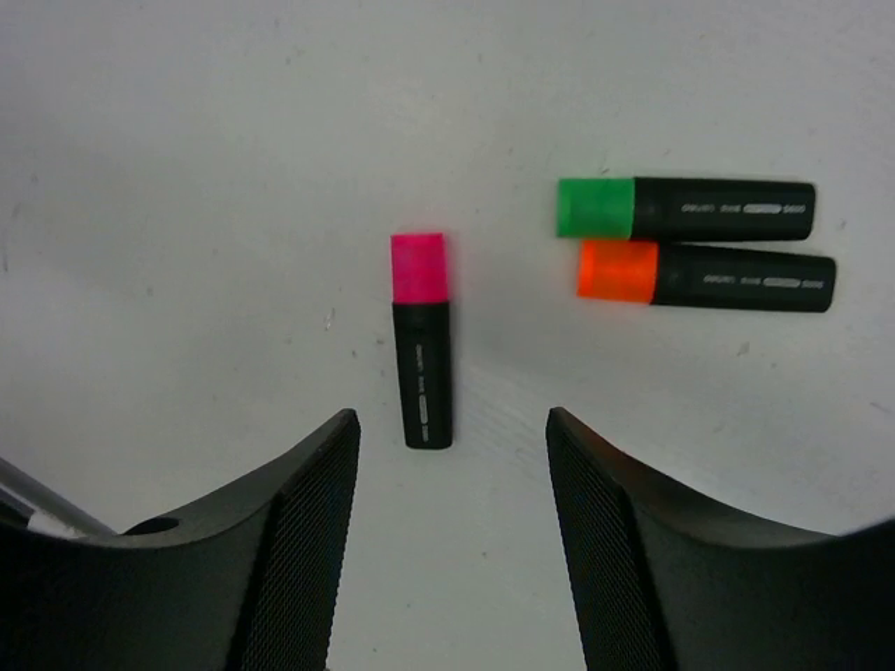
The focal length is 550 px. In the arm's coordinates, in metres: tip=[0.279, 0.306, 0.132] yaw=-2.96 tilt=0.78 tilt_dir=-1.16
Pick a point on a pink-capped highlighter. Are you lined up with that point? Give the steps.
Pink-capped highlighter: pixel (421, 308)
Spot straight below the gripper: (509, 351)
Error right in the picture ≈ -0.039 m
Error up in the picture ≈ 0.021 m
Picture right, in the arm's axes = (cos(yaw), sin(yaw)) = (cos(-2.96), sin(-2.96)) = (-0.984, -0.181)
Picture up, in the arm's axes = (-sin(yaw), cos(yaw)) = (0.181, -0.984)
Move = error right × picture right + error up × picture up = -0.039 × (-0.984, -0.181) + 0.021 × (0.181, -0.984) = (0.042, -0.014) m
Goal = tip + move = (0.279, 0.306) + (0.042, -0.014) = (0.321, 0.292) m
Length of the move = √(0.042² + (-0.014)²) = 0.044 m
Lined up (within 0.02 m)? 0.044 ≥ 0.02, so no
